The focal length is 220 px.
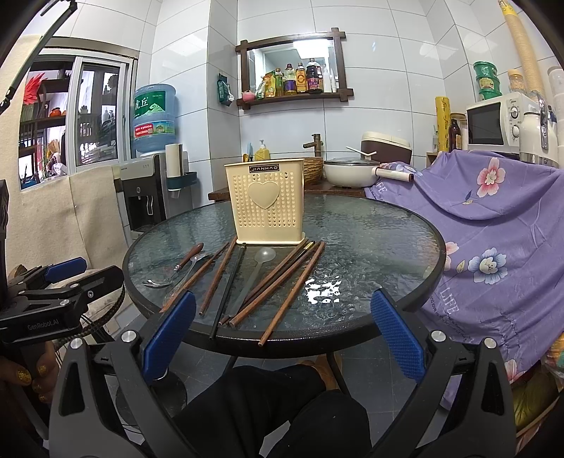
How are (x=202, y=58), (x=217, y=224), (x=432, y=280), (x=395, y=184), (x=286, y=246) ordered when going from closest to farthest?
(x=432, y=280) < (x=286, y=246) < (x=217, y=224) < (x=395, y=184) < (x=202, y=58)

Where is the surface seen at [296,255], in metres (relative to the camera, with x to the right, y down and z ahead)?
(0.024, 0.047, 0.353)

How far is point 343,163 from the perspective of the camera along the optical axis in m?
0.917

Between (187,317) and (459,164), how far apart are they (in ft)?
3.707

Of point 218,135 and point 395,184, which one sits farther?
point 218,135

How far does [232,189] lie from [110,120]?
122.9 cm

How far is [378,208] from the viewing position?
0.625 meters

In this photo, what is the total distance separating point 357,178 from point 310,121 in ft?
2.026

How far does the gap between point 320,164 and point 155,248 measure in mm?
903

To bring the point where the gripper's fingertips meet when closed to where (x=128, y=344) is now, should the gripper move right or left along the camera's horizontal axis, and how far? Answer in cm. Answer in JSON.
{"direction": "left", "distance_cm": 5.8}

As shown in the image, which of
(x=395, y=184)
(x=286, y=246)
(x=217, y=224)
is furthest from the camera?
(x=395, y=184)

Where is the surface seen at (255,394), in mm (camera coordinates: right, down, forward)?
(-47, 300, 303)

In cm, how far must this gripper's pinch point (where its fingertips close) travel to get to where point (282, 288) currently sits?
15.3

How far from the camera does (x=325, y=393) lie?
36.3 centimetres

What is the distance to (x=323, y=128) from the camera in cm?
128.1

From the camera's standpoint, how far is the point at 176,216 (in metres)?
0.690

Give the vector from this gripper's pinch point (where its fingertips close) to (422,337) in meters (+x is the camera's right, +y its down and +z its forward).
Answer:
(0.053, 0.006, -0.066)

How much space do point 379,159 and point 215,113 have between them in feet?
3.138

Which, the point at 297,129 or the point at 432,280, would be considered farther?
the point at 297,129

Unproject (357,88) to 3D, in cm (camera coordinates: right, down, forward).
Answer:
(49.1, -89.3, 113.0)

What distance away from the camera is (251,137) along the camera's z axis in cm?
141.7

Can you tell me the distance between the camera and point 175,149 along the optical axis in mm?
917

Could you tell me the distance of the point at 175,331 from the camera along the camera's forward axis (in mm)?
80

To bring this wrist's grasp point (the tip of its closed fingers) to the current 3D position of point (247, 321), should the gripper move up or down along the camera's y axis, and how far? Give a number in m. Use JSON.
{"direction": "down", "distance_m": 0.066}

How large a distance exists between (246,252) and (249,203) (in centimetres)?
8.9

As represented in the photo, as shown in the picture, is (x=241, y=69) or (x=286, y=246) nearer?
(x=286, y=246)

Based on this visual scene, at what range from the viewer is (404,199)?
2.598 ft
